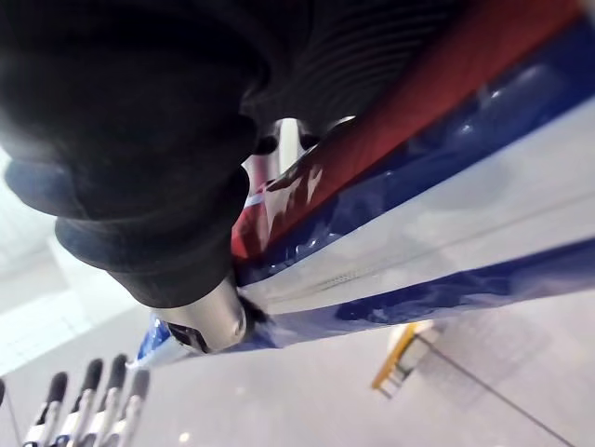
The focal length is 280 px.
the spot at pixel column 439, row 308 camera distance	7.9 cm
depth at the spot at pixel column 34, row 24	3.3 cm
camera depth of the spot at pixel column 390, row 237	7.1 cm
the spot at pixel column 392, row 318 distance to camera	8.6 cm
the spot at pixel column 392, row 318 → the spot at pixel column 413, row 239 length	2.9 cm
farther from viewpoint the spot at pixel column 554, row 142 vs the spot at pixel column 416, row 242	the spot at pixel column 416, row 242
distance from camera to the spot at pixel column 413, row 239	6.9 cm
distance the spot at pixel column 416, row 242 to the spot at pixel column 34, row 24	7.7 cm
